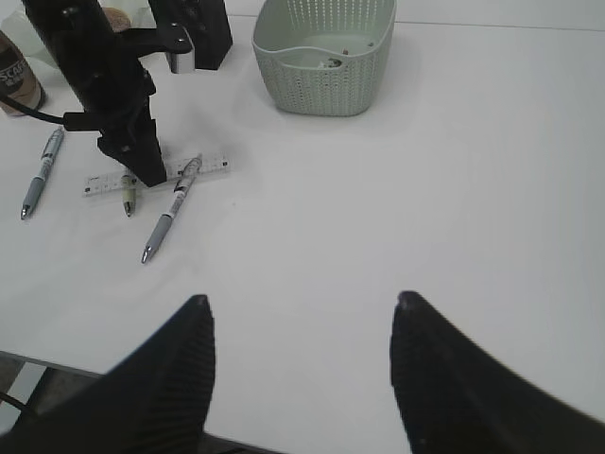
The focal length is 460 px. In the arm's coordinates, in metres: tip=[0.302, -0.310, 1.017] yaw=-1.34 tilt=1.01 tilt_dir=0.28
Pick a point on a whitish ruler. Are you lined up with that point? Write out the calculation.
Whitish ruler: at (215, 163)
Spot straight below the gripper: (325, 442)
Gap right in the picture ~ -0.112 m
Gap up in the picture ~ 0.288 m
Picture right, in the arm's axes = (cos(yaw), sin(yaw)) = (cos(-1.34), sin(-1.34)) = (0.229, -0.973)
Picture up, in the arm's axes = (-sin(yaw), cos(yaw)) = (0.973, 0.229)
Move = gap right * picture right + gap up * picture up = -0.112 * (0.229, -0.973) + 0.288 * (0.973, 0.229) = (0.255, 0.175) m
Goal = tip + move = (0.302, -0.310) + (0.255, 0.175) = (0.557, -0.135) m
Distance to move = sqrt(0.255**2 + 0.175**2) = 0.309 m
Lined up (within 0.02 m)? 0.309 >= 0.02, so no
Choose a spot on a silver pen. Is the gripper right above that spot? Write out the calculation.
Silver pen: at (190, 172)
Spot straight below the gripper: (325, 442)
Gap right in the picture ~ -0.138 m
Gap up in the picture ~ 0.275 m
Picture right, in the arm's axes = (cos(yaw), sin(yaw)) = (cos(-1.34), sin(-1.34)) = (0.229, -0.973)
Picture up, in the arm's axes = (-sin(yaw), cos(yaw)) = (0.973, 0.229)
Move = gap right * picture right + gap up * picture up = -0.138 * (0.229, -0.973) + 0.275 * (0.973, 0.229) = (0.236, 0.197) m
Goal = tip + move = (0.302, -0.310) + (0.236, 0.197) = (0.538, -0.113) m
Distance to move = sqrt(0.236**2 + 0.197**2) = 0.307 m
Lined up (within 0.02 m)? 0.307 >= 0.02, so no
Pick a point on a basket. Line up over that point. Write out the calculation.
Basket: at (318, 80)
Spot straight below the gripper: (325, 442)
Gap right in the picture ~ 0.009 m
Gap up in the picture ~ 0.357 m
Picture right, in the arm's axes = (cos(yaw), sin(yaw)) = (cos(-1.34), sin(-1.34)) = (0.229, -0.973)
Picture up, in the arm's axes = (-sin(yaw), cos(yaw)) = (0.973, 0.229)
Move = gap right * picture right + gap up * picture up = 0.009 * (0.229, -0.973) + 0.357 * (0.973, 0.229) = (0.349, 0.073) m
Goal = tip + move = (0.302, -0.310) + (0.349, 0.073) = (0.651, -0.237) m
Distance to move = sqrt(0.349**2 + 0.073**2) = 0.357 m
Lined up to begin with (within 0.02 m)? 0.357 >= 0.02, so no
